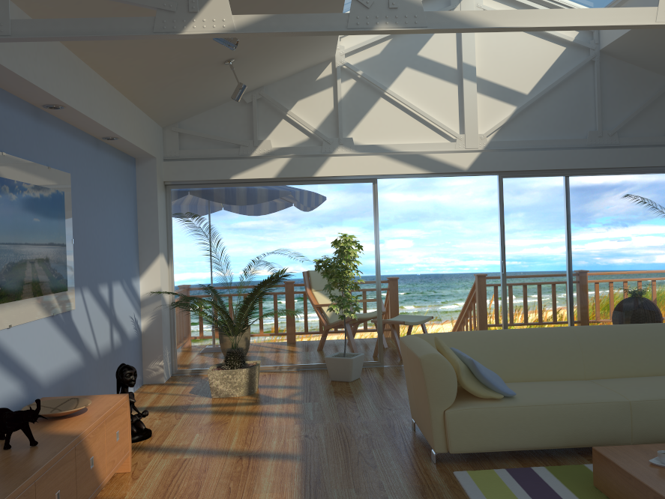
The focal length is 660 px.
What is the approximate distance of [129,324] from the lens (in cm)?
603

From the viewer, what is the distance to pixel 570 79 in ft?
23.1

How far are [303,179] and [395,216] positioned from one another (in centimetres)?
690

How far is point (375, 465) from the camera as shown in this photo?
388 centimetres

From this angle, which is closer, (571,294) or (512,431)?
(512,431)

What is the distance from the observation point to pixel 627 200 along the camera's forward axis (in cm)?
706

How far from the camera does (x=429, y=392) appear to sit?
3.85 metres

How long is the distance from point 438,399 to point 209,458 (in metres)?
1.46

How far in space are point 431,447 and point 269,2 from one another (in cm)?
322

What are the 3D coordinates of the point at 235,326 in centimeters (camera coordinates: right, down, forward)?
(-86, 68, 590)

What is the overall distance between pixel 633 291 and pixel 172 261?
4.87 m

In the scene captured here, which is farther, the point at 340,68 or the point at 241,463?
the point at 340,68

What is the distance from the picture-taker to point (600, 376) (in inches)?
177

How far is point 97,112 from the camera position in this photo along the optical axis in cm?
460

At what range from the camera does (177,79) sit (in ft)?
18.1

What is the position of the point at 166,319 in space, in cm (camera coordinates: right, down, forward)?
(-167, 70, 667)

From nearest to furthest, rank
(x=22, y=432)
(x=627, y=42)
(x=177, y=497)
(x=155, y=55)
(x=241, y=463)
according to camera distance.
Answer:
(x=22, y=432), (x=177, y=497), (x=241, y=463), (x=155, y=55), (x=627, y=42)

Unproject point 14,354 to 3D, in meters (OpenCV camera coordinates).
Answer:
(-1.74, 0.57, 3.63)

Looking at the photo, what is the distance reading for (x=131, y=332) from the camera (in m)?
6.10

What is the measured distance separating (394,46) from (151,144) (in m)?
2.71

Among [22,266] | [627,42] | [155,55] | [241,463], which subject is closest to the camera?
[22,266]

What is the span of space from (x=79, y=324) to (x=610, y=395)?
3530mm

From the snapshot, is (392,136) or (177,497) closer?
(177,497)
